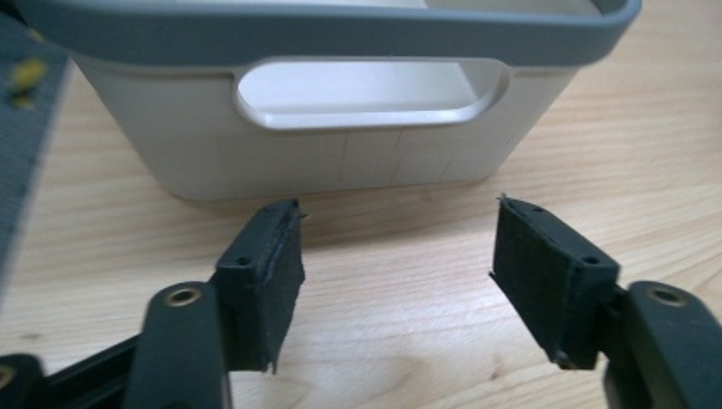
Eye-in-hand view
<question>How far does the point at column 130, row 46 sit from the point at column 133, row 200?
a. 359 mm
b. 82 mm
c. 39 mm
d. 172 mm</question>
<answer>b.</answer>
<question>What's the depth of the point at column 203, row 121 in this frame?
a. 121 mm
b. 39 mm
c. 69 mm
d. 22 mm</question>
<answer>a.</answer>
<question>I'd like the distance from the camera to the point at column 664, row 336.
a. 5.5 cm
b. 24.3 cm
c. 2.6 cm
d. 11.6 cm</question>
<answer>a.</answer>
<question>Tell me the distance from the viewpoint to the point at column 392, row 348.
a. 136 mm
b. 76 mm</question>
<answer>a.</answer>
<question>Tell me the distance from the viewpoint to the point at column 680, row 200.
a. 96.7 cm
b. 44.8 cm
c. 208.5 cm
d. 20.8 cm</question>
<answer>d.</answer>
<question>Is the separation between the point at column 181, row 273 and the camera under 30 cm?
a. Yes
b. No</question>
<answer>a.</answer>
